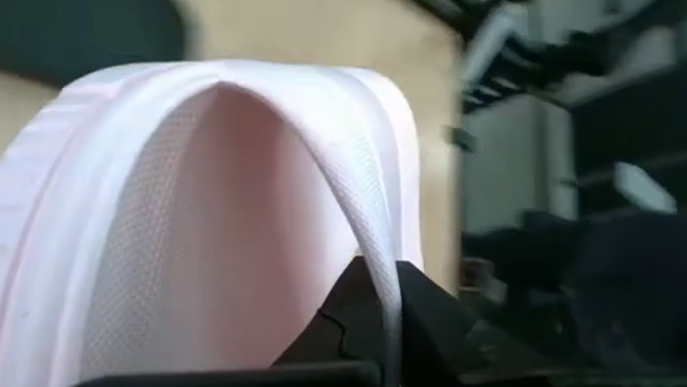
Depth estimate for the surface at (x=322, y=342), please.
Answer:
Around 66 mm.
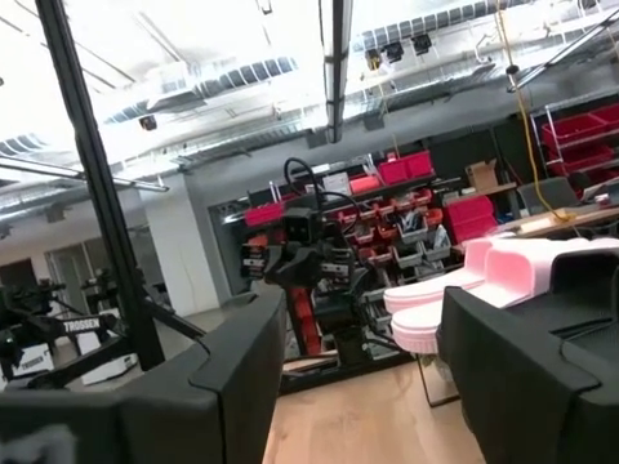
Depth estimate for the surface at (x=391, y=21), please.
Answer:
Around 3960 mm.
